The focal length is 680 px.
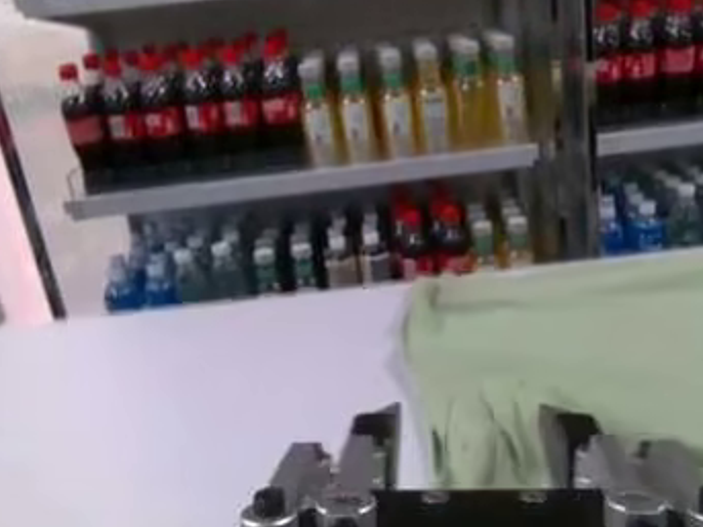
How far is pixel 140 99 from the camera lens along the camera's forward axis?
1275 mm

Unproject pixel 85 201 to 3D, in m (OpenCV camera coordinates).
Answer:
(-0.489, -0.114, 1.320)

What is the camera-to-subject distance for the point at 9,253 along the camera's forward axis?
6.909 ft

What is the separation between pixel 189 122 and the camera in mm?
1281

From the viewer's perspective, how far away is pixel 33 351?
48.9 centimetres

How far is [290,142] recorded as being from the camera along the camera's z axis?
130.5cm

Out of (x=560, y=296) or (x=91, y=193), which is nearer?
(x=560, y=296)

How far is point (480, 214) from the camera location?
1.389 metres

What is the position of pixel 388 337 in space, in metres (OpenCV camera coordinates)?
(0.025, 0.047, 0.430)

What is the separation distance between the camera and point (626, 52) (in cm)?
122.0

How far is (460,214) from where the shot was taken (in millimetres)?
1422

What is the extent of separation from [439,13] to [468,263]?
0.580 metres

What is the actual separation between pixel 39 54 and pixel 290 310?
1.400 m

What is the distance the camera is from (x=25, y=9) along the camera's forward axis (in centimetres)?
124.5

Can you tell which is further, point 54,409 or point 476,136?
point 476,136

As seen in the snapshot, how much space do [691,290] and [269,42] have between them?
106.4cm

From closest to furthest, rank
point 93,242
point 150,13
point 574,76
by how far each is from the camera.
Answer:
point 574,76, point 150,13, point 93,242

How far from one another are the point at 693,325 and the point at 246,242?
3.709 ft

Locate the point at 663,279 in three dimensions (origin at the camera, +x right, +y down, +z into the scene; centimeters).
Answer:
(21.4, 1.1, 44.2)

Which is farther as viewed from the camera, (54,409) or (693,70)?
(693,70)

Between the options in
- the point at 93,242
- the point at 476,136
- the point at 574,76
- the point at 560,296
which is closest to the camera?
the point at 560,296

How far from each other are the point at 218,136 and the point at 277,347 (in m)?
0.923

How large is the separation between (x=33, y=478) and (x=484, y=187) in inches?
50.24
